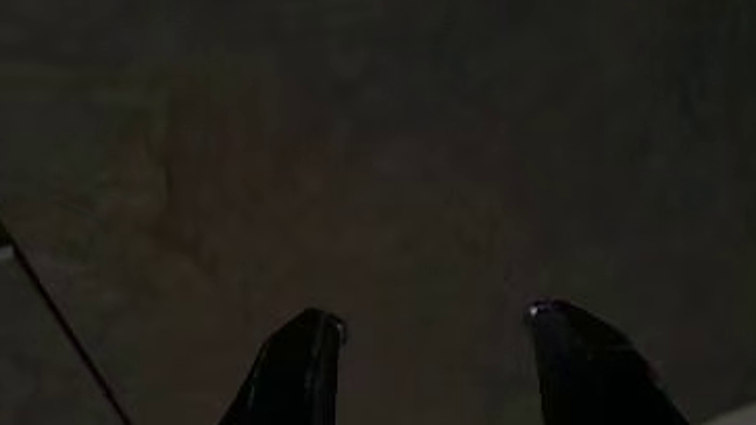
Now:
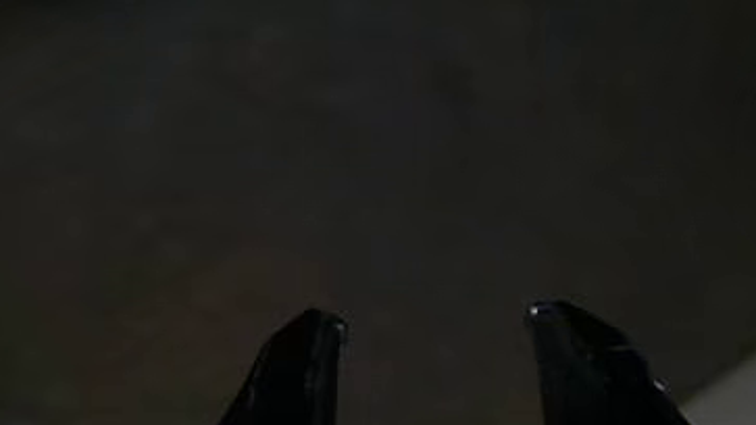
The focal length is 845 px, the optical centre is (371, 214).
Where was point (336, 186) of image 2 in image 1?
[550, 69]
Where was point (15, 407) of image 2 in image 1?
[177, 241]
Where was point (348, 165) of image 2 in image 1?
[569, 48]
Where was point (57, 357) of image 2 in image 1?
[228, 198]
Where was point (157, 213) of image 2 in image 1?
[361, 63]
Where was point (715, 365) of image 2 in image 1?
out of view
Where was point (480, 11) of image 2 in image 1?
out of view
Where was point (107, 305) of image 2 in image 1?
[288, 153]
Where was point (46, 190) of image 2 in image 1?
[256, 15]
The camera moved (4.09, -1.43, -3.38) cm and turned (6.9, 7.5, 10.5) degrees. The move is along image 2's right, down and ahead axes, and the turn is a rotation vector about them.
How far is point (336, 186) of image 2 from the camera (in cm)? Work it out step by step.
In image 1: (550, 69)
Lens distortion: small
Corrected for the turn = (550, 69) rotated by (-6.9, -7.5, -10.5) degrees = (416, 154)
Parallax in x = 416 − 336 = 80 px
Pixels from centre = 416 − 371 = 45 px
Depth = (focal length × move right − pixels from centre × move ahead) / parallax = (845 × 4.09 − 45 × (-3.38)) / 80 = (3456.05 − (-152.1)) / 80 = 3608.15 / 80 = 45.1 cm
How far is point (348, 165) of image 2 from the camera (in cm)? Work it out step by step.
In image 1: (569, 48)
Lens distortion: small
Corrected for the turn = (569, 48) rotated by (-6.9, -7.5, -10.5) degrees = (430, 132)
Parallax in x = 430 − 348 = 82 px
Pixels from centre = 430 − 371 = 59 px
Depth = (focal length × move right − pixels from centre × move ahead) / parallax = (845 × 4.09 − 59 × (-3.38)) / 82 = (3456.05 − (-199.42)) / 82 = 3655.47 / 82 = 44.6 cm
